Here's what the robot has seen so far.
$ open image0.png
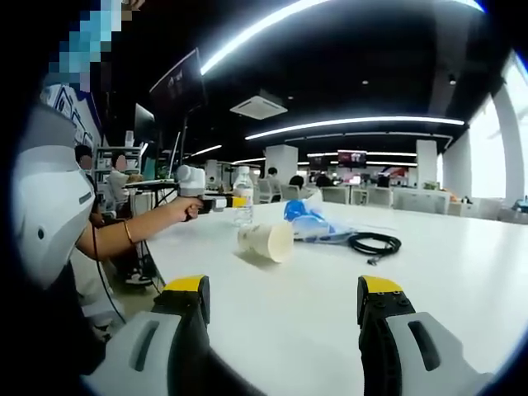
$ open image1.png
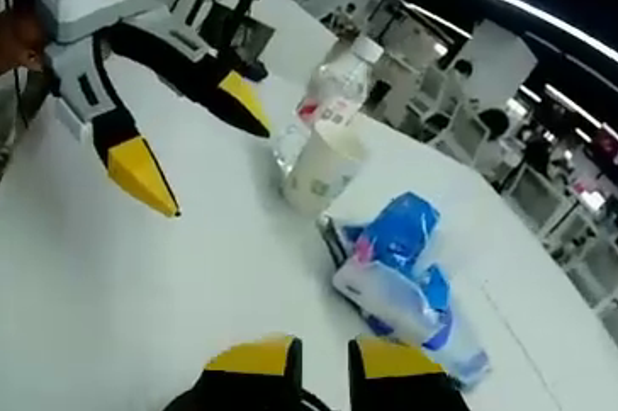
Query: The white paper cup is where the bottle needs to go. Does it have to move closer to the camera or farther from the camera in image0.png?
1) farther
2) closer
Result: 2
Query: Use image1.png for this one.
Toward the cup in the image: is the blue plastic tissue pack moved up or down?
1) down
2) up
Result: 2
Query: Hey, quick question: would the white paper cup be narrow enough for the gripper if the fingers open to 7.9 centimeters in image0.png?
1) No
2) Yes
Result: 2
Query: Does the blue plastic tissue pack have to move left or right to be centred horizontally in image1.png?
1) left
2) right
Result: 1
